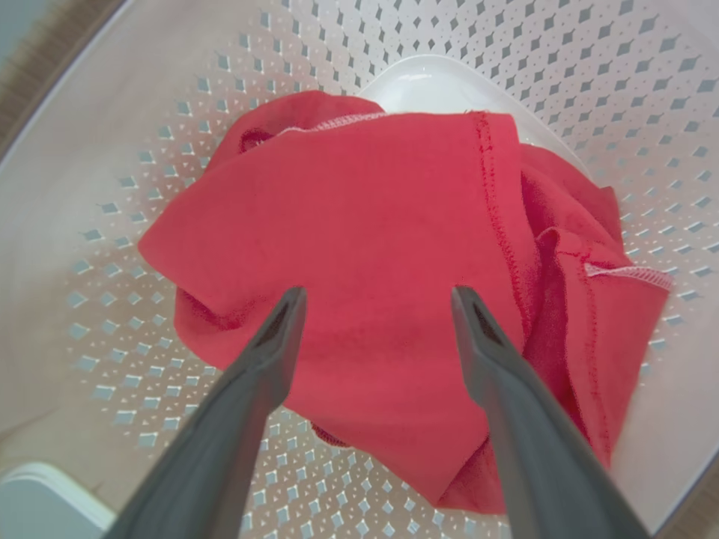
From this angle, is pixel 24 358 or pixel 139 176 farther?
pixel 139 176

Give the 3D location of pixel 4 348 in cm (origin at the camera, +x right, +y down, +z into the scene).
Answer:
(-11.9, 2.6, 12.0)

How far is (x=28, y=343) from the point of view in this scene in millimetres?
128

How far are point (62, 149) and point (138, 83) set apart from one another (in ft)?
0.121

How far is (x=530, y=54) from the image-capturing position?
0.633ft

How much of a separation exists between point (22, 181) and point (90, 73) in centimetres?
4.4

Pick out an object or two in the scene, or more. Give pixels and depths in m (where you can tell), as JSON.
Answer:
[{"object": "clothing", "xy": [377, 217]}, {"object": "basket", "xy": [25, 224], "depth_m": 0.130}]

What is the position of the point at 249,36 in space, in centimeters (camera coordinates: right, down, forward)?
(-5.0, -10.7, 16.9)

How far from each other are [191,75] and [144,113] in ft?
0.085

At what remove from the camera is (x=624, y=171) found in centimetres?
19.1

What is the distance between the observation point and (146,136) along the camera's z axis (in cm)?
15.9

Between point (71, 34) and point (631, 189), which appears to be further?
point (631, 189)

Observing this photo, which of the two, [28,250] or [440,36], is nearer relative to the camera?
[28,250]

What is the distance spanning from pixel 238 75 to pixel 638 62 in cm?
19.0

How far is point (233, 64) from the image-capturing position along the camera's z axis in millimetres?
172

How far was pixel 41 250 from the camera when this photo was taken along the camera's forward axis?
137 mm

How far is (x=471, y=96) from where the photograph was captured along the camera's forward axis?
0.764 feet

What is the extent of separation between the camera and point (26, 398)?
4.66 inches
